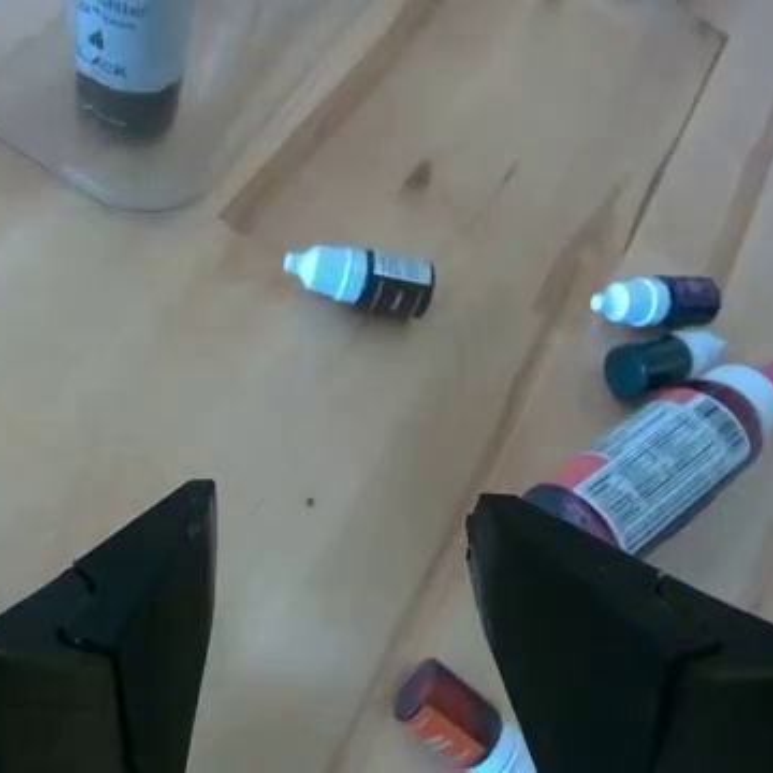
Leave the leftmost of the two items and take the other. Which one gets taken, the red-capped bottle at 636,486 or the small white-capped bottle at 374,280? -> The red-capped bottle
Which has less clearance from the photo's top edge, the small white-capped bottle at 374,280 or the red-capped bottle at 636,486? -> The small white-capped bottle
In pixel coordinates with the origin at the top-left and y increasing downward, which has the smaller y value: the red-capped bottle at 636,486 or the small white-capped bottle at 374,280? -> The small white-capped bottle
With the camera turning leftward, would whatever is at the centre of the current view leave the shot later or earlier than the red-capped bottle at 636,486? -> Later
